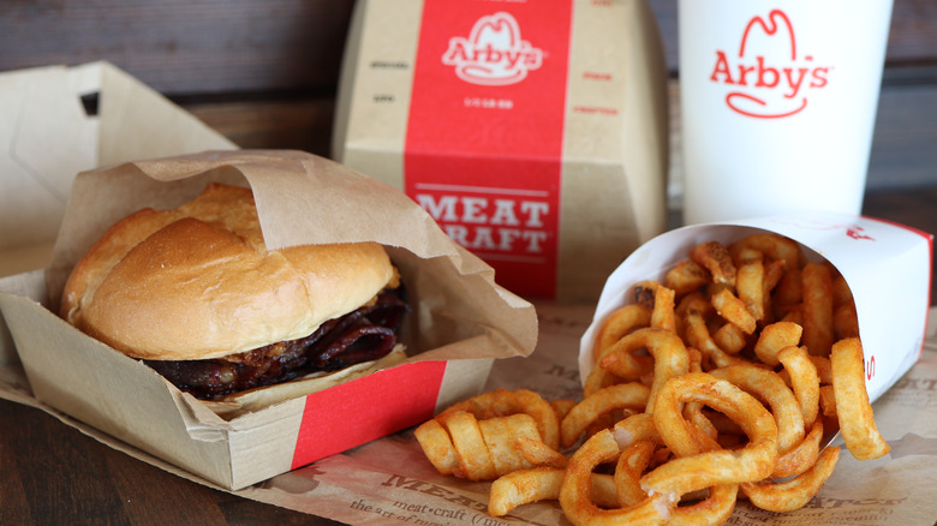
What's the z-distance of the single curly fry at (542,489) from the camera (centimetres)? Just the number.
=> 39
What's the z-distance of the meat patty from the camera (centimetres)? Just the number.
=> 43
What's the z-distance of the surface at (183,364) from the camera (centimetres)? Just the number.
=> 42
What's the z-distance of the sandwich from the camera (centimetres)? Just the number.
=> 41
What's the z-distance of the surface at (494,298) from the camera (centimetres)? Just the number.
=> 44
